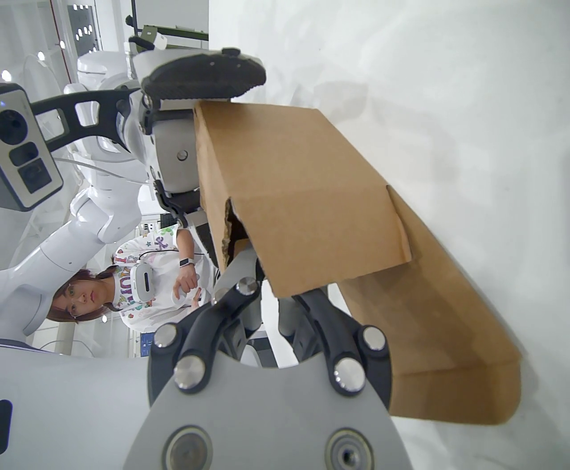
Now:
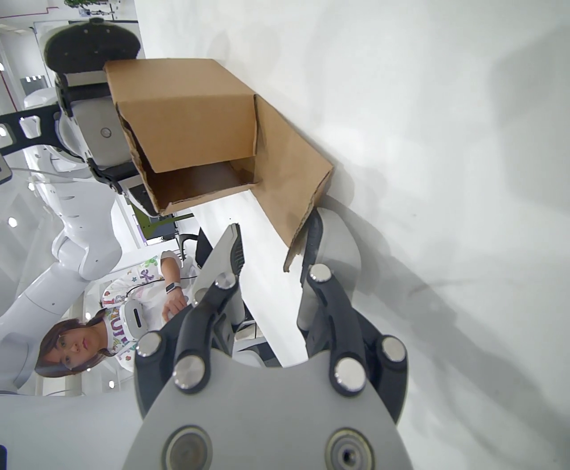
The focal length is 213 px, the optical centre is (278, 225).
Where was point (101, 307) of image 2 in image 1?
[113, 263]
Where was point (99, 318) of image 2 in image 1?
[108, 272]
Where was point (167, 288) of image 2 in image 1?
[181, 262]
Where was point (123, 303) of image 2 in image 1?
[135, 265]
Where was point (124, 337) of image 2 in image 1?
[130, 296]
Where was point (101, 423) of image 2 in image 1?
[104, 395]
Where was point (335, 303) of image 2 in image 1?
on the gripper
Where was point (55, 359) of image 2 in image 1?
[61, 306]
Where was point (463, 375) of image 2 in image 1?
out of view
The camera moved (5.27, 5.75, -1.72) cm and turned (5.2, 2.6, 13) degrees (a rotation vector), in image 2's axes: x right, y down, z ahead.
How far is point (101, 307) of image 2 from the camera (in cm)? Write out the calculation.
Same point in image 1: (113, 263)
Lens distortion: too large to triangulate
Depth ≈ 86.5 cm
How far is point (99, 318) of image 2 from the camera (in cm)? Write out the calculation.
Same point in image 1: (108, 272)
Lens distortion: too large to triangulate
Depth ≈ 81.4 cm
